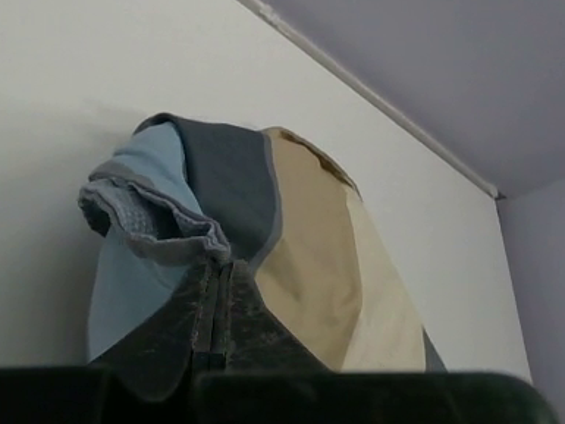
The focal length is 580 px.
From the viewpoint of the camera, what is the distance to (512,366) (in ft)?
2.44

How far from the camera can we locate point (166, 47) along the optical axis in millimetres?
451

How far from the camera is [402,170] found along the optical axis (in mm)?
698

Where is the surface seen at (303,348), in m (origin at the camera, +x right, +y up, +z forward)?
(0.003, -0.021, 0.090)

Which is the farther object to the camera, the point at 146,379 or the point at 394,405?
the point at 146,379

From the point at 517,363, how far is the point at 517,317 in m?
0.08

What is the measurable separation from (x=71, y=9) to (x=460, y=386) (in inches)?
16.36

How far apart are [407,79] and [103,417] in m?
0.72

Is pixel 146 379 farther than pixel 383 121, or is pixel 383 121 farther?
pixel 383 121

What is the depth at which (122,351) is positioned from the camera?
87 mm

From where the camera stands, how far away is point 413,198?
27.28 inches

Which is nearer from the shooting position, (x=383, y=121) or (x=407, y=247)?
(x=407, y=247)

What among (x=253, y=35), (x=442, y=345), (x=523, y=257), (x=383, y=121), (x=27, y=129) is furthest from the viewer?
(x=523, y=257)

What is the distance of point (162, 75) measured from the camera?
43.5 centimetres

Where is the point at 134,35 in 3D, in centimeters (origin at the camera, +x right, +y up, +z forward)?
(-11.3, 13.3, 42.8)

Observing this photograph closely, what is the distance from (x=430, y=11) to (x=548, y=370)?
0.53 meters

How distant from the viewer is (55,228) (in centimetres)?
31.8

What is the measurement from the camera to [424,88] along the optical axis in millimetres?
731

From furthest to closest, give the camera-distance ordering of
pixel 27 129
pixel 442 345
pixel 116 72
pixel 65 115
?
pixel 442 345
pixel 116 72
pixel 65 115
pixel 27 129

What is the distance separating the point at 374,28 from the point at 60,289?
47.0cm

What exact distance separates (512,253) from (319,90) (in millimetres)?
494

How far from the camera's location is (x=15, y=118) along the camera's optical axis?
12.84 inches

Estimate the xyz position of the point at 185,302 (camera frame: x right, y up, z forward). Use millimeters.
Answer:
(-19, -18, 111)
